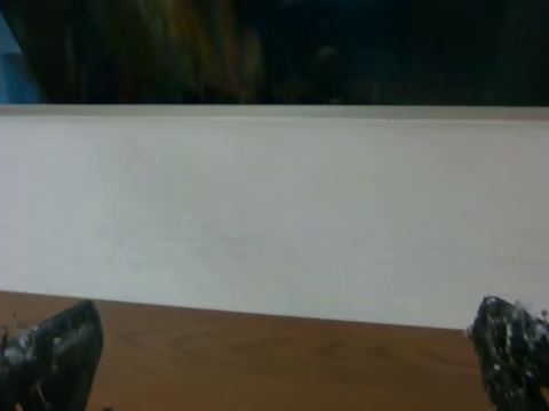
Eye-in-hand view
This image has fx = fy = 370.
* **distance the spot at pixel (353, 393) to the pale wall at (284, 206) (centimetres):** 30
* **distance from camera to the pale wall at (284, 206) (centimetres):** 63
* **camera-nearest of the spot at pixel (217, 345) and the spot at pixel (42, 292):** spot at pixel (217, 345)
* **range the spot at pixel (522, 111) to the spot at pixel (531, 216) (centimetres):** 16
